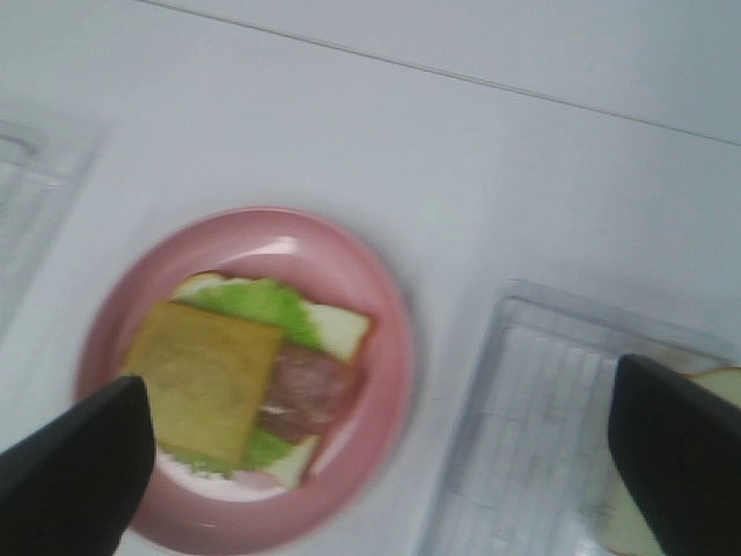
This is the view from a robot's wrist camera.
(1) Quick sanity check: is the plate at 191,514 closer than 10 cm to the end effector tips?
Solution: No.
